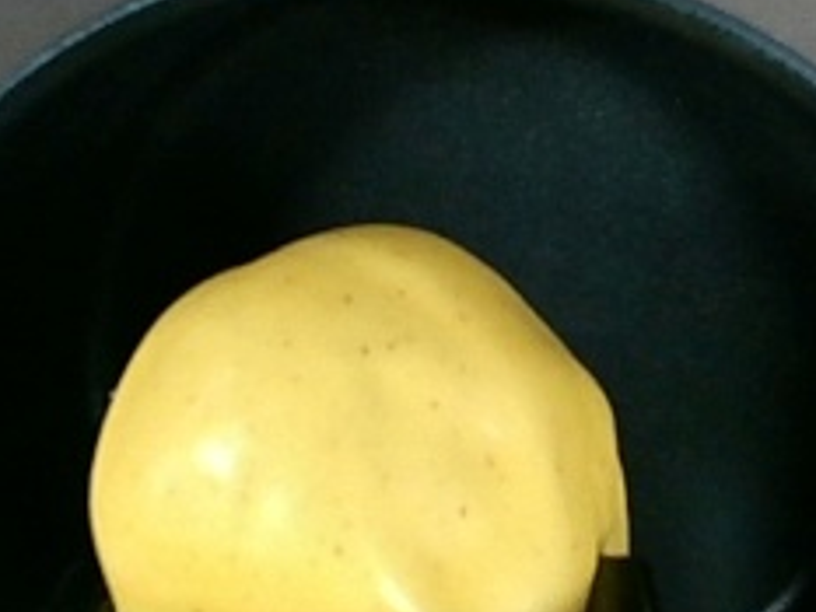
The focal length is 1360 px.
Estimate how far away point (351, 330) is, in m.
0.14
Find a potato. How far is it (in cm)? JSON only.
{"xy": [358, 599], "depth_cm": 12.8}
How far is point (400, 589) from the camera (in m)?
0.13
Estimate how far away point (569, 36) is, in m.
0.24
